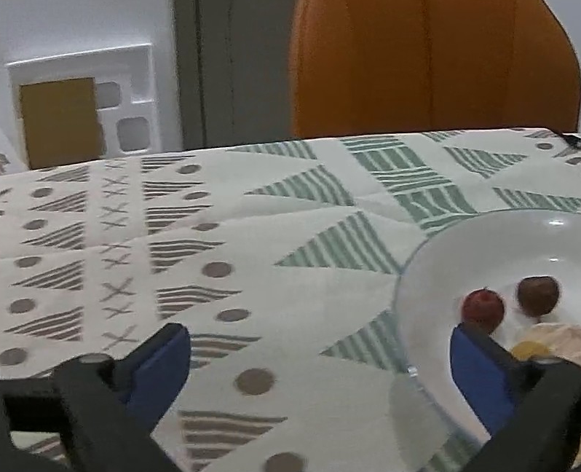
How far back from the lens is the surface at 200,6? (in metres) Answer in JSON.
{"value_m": 1.47}

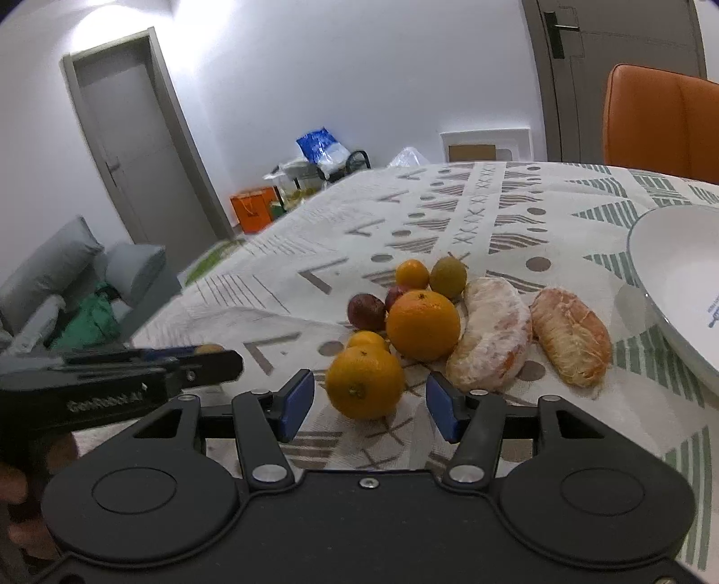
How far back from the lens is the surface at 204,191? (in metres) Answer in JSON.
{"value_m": 2.36}

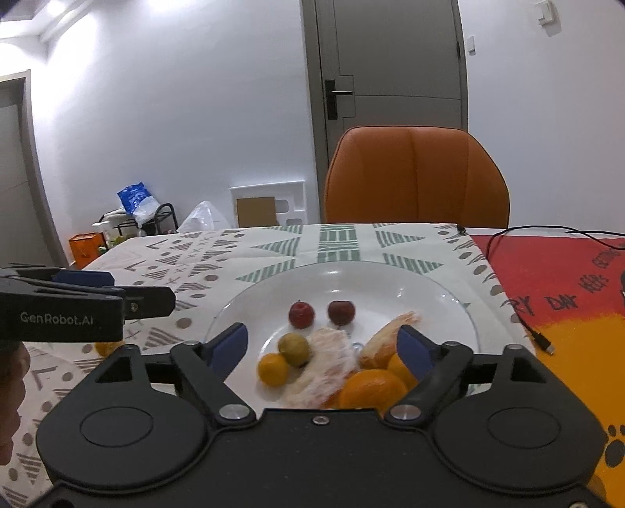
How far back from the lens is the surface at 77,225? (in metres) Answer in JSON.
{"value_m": 1.91}

